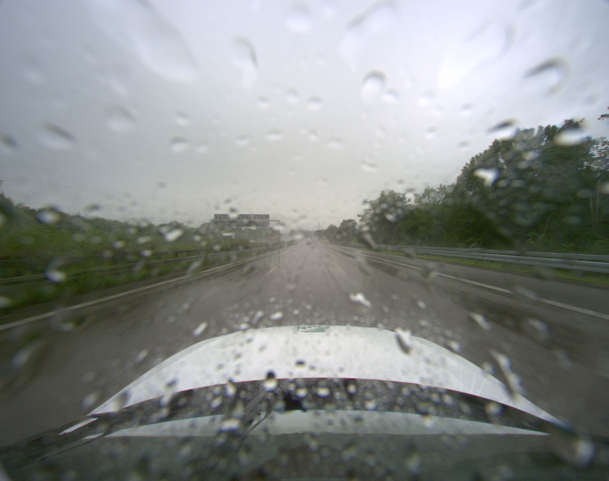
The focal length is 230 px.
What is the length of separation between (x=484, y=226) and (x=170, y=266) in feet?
122

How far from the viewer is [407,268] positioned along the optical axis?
1205 cm

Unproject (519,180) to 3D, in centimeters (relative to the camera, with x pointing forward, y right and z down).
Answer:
(2618, 2420, -661)

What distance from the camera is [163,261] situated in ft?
35.9

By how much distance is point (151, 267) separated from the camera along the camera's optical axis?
32.7 feet

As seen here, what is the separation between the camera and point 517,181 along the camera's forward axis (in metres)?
24.8

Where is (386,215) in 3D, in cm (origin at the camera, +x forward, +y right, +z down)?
(5944, 2016, -595)

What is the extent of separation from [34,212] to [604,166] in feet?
293

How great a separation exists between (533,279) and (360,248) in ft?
107

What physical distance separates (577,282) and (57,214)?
90184 millimetres

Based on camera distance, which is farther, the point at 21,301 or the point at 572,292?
the point at 572,292

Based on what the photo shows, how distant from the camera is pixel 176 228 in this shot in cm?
7468

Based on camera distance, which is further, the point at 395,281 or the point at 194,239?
the point at 194,239

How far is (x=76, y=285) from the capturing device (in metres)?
6.72

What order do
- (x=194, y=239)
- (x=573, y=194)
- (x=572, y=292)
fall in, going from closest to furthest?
(x=572, y=292)
(x=194, y=239)
(x=573, y=194)

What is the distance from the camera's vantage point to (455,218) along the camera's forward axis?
113 ft

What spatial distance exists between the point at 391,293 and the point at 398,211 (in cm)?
5124

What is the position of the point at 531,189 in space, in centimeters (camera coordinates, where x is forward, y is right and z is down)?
(2449, 2395, -528)

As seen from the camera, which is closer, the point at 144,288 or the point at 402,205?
the point at 144,288

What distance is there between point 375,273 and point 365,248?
95.1 ft

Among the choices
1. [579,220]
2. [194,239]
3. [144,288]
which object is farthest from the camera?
[579,220]

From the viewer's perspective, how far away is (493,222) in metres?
26.4

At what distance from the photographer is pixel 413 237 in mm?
40028
